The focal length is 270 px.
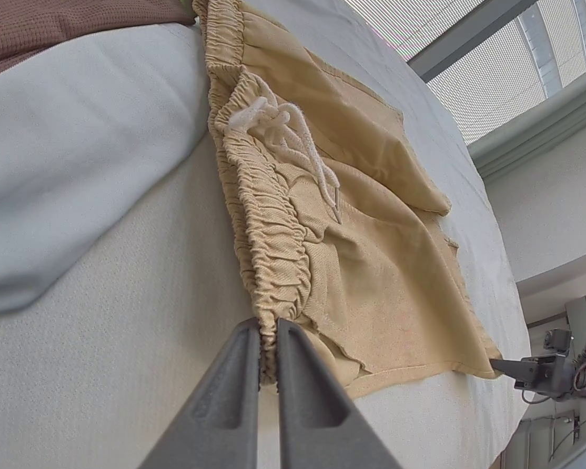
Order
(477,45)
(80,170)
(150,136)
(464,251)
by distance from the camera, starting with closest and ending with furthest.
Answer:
1. (80,170)
2. (150,136)
3. (464,251)
4. (477,45)

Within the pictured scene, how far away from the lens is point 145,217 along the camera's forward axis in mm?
145

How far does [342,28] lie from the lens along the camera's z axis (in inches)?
21.13

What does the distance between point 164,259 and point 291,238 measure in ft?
0.251

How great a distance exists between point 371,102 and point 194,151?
34.8 centimetres

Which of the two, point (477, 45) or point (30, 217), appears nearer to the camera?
point (30, 217)

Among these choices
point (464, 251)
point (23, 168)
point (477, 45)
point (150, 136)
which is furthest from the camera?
point (477, 45)

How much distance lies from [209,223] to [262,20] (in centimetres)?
15.9

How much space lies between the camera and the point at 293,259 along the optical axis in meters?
0.117

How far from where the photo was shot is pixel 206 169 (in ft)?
0.595

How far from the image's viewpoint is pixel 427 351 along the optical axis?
28.1 cm

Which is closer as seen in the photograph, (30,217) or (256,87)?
(30,217)

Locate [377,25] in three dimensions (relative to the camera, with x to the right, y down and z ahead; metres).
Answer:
(0.437, -0.972, 1.042)

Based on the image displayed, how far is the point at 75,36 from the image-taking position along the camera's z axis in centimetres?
9.2

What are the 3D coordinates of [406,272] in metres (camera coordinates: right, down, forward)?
(0.121, 0.042, 0.286)

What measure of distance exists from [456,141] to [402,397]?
1149 millimetres

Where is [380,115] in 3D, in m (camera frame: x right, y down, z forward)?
(0.150, -0.193, 0.419)

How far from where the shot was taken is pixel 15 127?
72 mm

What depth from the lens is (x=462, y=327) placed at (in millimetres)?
305

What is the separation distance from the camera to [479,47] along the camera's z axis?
103.7 centimetres

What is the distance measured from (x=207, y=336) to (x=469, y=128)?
1956 mm

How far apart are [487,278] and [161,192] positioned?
690 mm

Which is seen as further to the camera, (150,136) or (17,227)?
(150,136)
